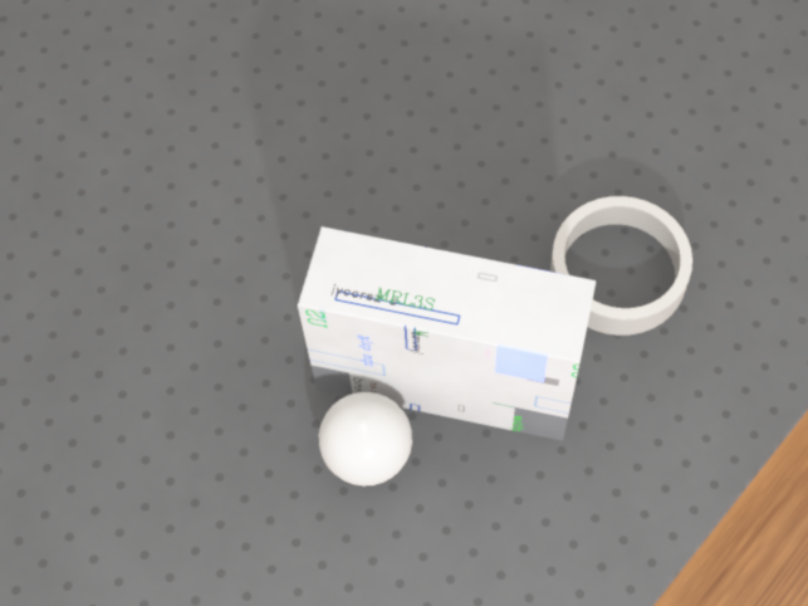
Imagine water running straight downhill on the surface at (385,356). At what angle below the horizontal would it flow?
90°.
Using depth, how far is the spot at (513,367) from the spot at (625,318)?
12.5 cm.
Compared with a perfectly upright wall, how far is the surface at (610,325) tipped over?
0°.
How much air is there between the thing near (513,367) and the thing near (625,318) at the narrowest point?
3.0 cm.
